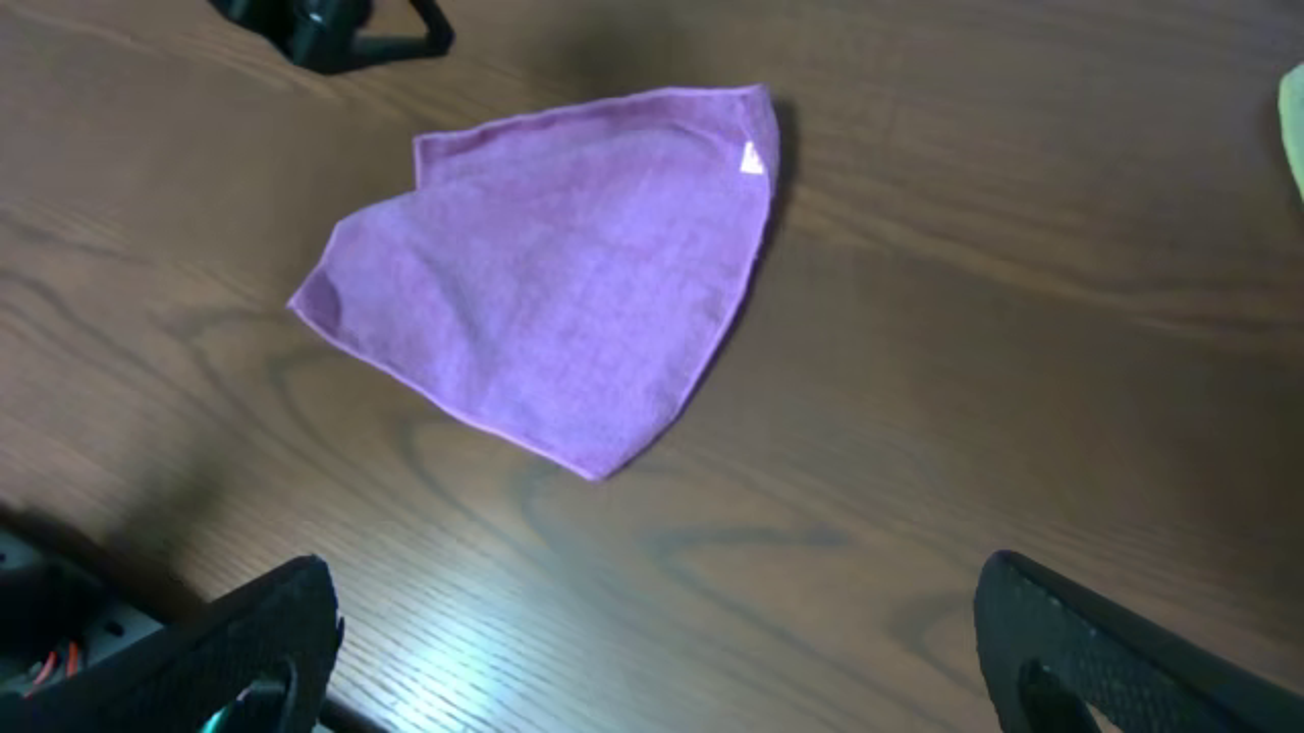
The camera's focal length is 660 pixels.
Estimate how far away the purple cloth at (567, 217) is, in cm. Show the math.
Real span ≈ 25.6 cm
Edges: (452, 412), (640, 95)
Apparent span = √((640 - 452)² + (412 - 95)²) = 369 px
Distance from the camera = focal length · real span / apparent span = 660 · 25.6 / 369 = 45.8 cm
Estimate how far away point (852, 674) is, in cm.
35.0
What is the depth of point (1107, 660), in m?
0.07
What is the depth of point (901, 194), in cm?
43.5
